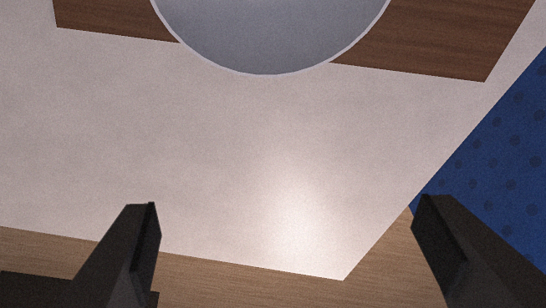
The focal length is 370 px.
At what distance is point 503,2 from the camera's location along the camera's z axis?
33.1cm

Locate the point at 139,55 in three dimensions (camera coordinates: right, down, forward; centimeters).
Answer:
(-12.6, -9.3, 33.1)

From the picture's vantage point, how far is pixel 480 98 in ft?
1.31

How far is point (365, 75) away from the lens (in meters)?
0.37

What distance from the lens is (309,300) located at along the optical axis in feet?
6.66

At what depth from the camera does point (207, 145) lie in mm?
409

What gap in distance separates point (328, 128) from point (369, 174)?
0.10m

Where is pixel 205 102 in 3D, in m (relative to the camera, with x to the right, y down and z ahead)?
(-0.070, -0.054, 0.371)

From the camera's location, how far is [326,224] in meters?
0.52

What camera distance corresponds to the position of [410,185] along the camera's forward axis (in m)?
0.48

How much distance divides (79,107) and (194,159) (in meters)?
0.14

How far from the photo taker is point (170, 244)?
20.53 inches

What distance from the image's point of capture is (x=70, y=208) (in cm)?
45.7

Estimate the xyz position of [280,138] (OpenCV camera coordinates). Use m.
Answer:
(0.008, -0.017, 0.412)
